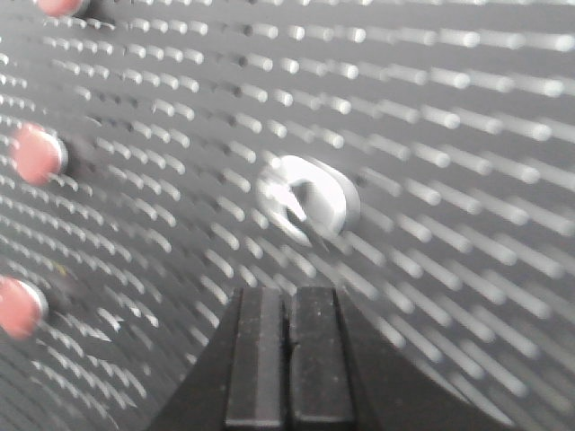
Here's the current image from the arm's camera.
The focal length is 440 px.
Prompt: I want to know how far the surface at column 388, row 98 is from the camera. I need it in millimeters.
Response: 214

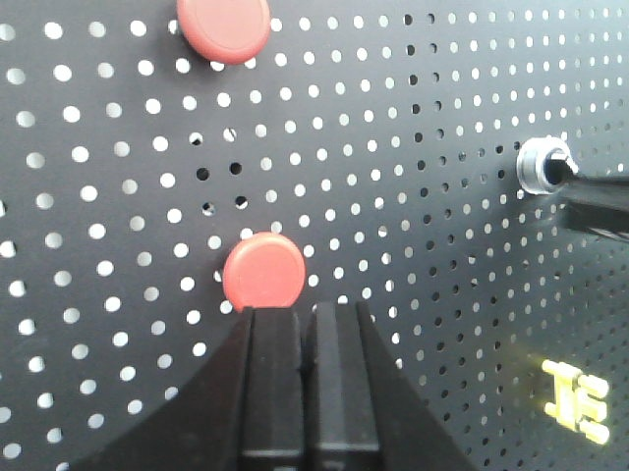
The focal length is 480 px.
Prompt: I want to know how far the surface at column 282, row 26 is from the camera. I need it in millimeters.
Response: 233

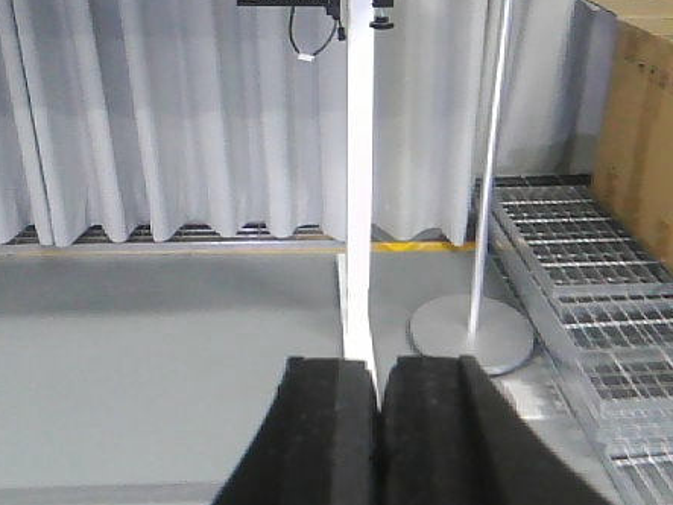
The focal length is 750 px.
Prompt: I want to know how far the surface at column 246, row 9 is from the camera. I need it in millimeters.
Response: 1745

